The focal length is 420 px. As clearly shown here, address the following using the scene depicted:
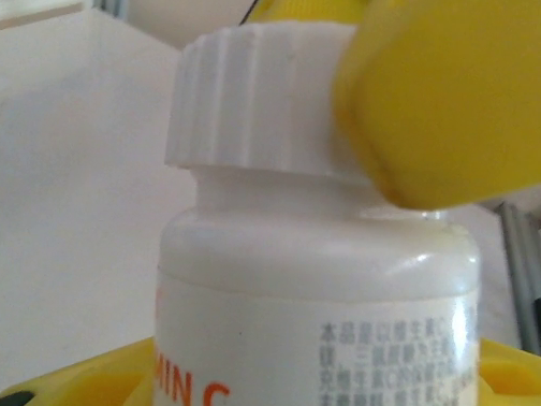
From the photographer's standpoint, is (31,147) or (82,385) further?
(31,147)

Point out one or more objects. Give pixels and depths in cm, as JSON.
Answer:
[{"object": "white pill bottle", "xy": [308, 327], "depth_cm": 4.5}, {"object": "cap", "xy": [254, 101], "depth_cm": 4.7}]

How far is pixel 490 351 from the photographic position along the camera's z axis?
0.072 metres

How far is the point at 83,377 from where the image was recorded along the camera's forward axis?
0.235 ft

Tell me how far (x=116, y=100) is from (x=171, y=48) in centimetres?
18.9

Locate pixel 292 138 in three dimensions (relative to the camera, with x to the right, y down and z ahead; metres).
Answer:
(0.002, -0.007, 0.047)

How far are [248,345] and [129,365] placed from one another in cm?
3.7

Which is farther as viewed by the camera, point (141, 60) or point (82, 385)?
point (141, 60)

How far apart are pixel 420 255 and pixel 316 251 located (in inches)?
0.50

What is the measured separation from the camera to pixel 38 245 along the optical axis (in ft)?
1.103

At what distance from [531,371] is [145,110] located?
504 mm

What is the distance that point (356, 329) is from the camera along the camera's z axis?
45 millimetres

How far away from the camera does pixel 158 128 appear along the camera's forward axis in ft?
1.620

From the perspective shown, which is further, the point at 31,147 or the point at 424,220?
the point at 31,147

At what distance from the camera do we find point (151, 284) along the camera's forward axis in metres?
0.344

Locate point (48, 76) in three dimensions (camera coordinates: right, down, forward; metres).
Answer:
(-0.256, -0.146, 0.496)

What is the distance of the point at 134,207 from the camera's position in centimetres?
39.6

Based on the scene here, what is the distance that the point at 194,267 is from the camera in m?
0.051
